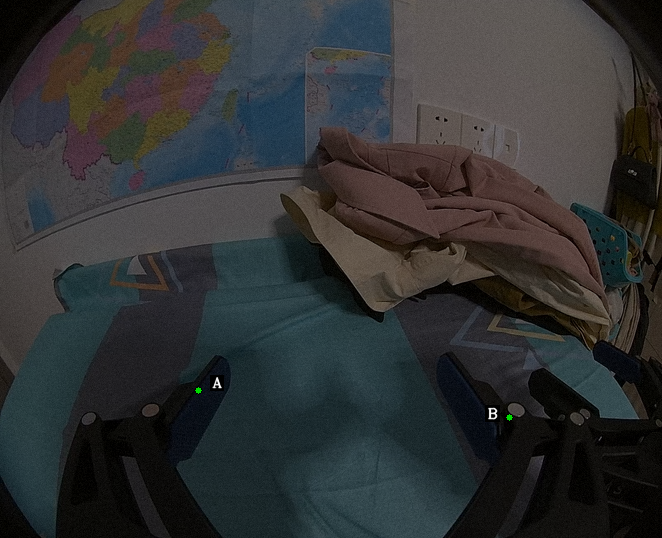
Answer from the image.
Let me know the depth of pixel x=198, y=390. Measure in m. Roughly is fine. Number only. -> 0.08
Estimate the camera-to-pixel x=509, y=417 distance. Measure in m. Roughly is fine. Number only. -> 0.06
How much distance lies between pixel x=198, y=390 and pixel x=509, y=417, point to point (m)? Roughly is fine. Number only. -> 0.11
